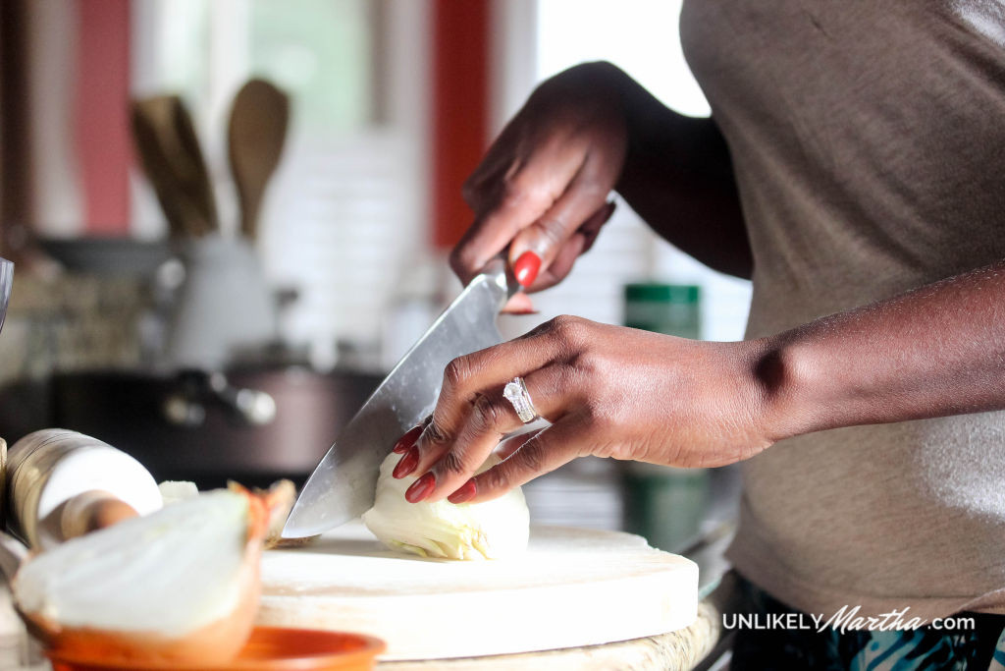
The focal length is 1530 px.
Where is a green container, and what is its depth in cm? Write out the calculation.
Location: (651, 484)
Edge pixels: (664, 285), (666, 550)
Span in pixels = √((666 - 664)² + (550 - 285)²) = 265 px
Real span ≈ 20.8 cm
Distance from the camera = focal length × real span / span in pixels = 1530 × 20.8 / 265 = 120.1 cm
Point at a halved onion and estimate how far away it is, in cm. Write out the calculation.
Location: (153, 584)
Edge pixels: (25, 618), (259, 555)
Span in pixels = √((259 - 25)² + (618 - 555)²) = 242 px
Real span ≈ 7.8 cm
Distance from the camera = focal length × real span / span in pixels = 1530 × 7.8 / 242 = 49.3 cm
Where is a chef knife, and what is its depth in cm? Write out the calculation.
Location: (399, 407)
Edge pixels: (294, 537), (505, 265)
Span in pixels = √((505 - 294)² + (537 - 265)²) = 344 px
Real span ≈ 16.8 cm
Distance from the camera = focal length × real span / span in pixels = 1530 × 16.8 / 344 = 74.7 cm
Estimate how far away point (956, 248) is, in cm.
72.9
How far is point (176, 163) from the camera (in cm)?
152.0
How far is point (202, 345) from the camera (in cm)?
143.7
